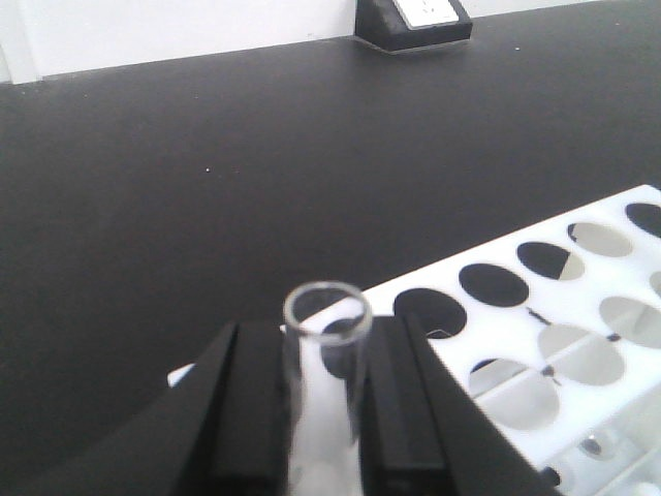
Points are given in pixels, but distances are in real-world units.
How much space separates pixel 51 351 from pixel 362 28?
60.7 cm

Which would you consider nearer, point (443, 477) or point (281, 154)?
point (443, 477)

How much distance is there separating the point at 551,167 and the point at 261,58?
0.377 m

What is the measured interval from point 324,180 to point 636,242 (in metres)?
0.249

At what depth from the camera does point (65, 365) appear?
10.10 inches

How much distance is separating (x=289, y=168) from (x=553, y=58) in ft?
1.506

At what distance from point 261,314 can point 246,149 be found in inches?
7.95

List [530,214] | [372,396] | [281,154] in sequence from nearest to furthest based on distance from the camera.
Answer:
[372,396] → [530,214] → [281,154]

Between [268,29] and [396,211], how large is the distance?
1.342 feet

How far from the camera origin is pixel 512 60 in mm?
671

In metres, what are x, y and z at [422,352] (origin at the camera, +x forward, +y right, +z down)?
(0.096, 0.020, 0.024)

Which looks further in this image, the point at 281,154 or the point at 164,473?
the point at 281,154

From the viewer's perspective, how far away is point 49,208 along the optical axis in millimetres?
367

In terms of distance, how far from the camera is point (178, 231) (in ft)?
1.146

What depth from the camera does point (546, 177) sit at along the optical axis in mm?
427

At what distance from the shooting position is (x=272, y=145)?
1.506ft

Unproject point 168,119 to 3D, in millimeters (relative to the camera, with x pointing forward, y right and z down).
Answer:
(494, -145, -104)

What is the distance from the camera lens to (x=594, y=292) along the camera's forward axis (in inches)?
6.82

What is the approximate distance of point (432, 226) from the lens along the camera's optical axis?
364 millimetres

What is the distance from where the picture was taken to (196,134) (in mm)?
470

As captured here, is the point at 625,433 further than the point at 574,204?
No

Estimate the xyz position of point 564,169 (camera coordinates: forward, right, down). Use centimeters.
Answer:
(43.8, 20.9, -4.9)

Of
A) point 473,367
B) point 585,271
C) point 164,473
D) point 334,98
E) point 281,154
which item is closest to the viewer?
point 164,473
